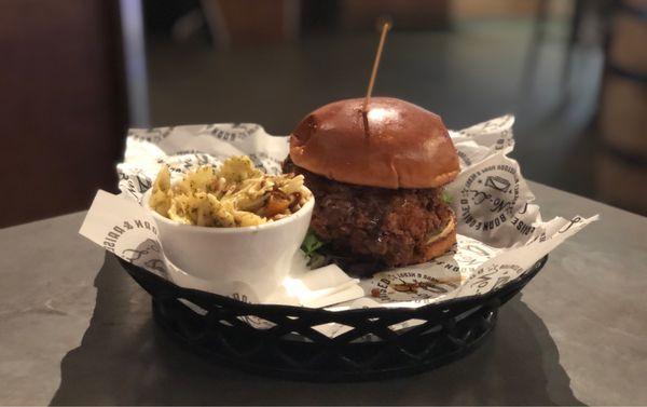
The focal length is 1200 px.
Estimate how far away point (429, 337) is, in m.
0.649
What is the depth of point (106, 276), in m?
0.751
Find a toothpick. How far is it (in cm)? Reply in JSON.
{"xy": [376, 64], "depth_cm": 74.0}
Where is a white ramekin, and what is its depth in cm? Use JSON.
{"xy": [235, 253], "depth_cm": 65.0}
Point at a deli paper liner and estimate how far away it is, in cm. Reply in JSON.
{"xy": [451, 275], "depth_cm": 74.2}
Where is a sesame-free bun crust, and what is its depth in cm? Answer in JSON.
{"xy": [376, 145], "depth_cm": 75.1}
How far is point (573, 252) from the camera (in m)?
0.804
